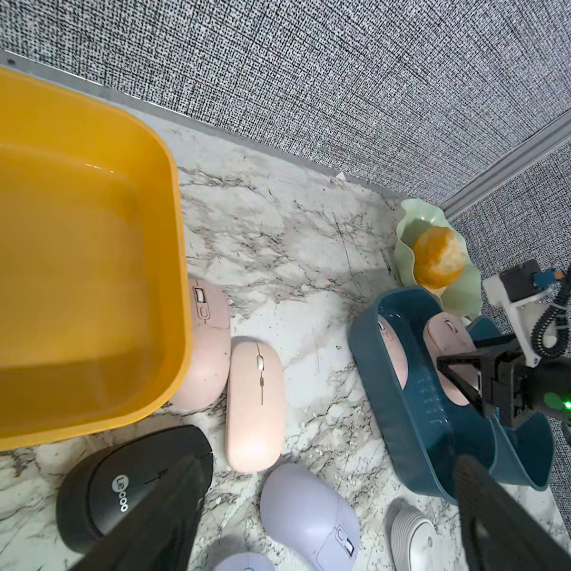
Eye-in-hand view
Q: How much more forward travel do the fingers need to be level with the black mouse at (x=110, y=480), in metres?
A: 0.067 m
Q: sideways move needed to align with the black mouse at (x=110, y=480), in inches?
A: 5.3 in to the left
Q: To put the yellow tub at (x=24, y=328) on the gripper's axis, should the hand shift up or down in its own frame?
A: down
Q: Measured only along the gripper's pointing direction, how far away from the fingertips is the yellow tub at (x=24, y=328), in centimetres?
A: 12.7 cm
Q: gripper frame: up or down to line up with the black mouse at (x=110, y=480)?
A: down
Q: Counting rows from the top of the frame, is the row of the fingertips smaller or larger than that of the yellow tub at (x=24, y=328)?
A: larger
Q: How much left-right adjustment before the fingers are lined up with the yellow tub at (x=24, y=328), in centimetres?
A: 20.9 cm to the left
